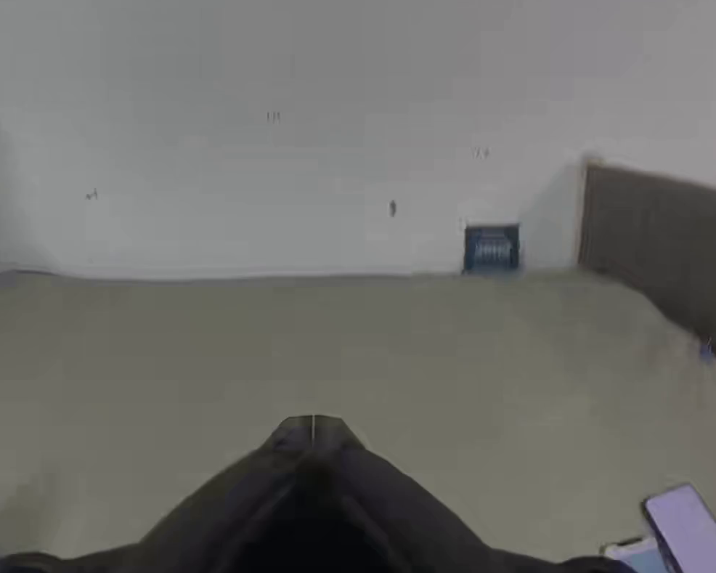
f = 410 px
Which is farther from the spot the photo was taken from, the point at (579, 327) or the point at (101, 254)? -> the point at (101, 254)
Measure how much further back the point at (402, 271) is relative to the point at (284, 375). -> 1.9 ft
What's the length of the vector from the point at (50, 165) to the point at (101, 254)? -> 1.2 ft
